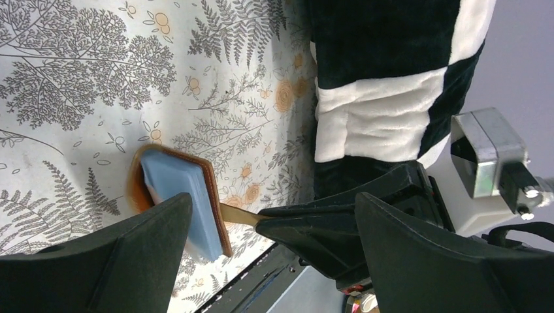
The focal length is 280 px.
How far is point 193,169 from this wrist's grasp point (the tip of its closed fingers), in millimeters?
79

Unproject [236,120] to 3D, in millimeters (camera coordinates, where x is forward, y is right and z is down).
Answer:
(327, -48, -46)

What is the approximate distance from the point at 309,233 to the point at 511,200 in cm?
12.4

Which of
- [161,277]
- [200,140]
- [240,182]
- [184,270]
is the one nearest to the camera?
[161,277]

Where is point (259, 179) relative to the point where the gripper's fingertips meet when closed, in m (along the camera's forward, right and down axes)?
(0.241, -0.024, 0.009)

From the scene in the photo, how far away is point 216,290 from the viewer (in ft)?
1.213

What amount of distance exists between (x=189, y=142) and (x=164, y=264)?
185 mm

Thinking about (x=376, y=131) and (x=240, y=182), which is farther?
(x=376, y=131)

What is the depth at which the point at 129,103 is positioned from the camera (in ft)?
0.735

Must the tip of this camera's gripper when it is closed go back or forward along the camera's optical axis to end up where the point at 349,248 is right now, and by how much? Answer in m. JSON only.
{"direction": "forward", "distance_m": 0.062}

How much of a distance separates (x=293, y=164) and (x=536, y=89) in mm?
520

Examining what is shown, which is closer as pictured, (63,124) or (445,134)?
(63,124)

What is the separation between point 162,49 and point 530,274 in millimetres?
261

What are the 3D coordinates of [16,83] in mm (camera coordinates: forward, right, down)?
(168, -158, -46)

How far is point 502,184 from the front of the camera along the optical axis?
15.0cm

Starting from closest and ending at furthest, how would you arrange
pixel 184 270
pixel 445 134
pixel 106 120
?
1. pixel 106 120
2. pixel 184 270
3. pixel 445 134

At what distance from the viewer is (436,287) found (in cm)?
7.4

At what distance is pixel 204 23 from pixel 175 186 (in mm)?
158

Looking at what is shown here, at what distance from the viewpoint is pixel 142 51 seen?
0.223 m

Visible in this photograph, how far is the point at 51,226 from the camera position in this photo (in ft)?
0.655

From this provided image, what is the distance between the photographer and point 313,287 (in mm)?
647

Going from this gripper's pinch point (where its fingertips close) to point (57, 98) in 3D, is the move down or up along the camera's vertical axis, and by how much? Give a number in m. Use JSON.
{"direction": "up", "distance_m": 0.059}

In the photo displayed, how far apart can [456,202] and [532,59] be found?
57.6 cm

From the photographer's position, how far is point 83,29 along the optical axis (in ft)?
0.617

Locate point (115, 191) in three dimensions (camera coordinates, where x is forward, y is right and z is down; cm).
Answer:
(23.1, -13.4, 2.6)

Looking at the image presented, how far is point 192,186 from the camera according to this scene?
20.1cm

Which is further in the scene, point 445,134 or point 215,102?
point 445,134
